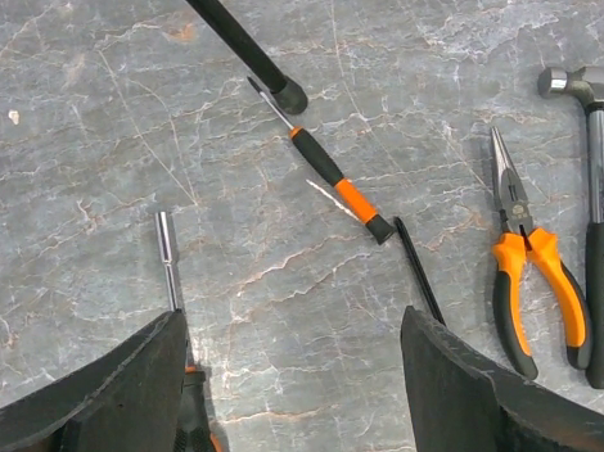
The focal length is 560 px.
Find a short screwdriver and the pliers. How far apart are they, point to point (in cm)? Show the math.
Short screwdriver: at (306, 144), depth ≈ 36.3 cm
Pliers: at (526, 242), depth ≈ 35.5 cm
Difference in the image plane ≈ 15.4 cm
Depth difference = 36.3 - 35.5 = 0.8 cm
Distance = sqrt(difference in the image plane^2 + depth difference^2) = sqrt(15.4^2 + 0.8^2) = 15.4 cm
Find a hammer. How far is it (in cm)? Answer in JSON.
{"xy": [594, 84], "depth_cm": 36.7}
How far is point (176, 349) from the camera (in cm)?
13.3
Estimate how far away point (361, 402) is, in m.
0.353
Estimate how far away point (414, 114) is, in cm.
37.8
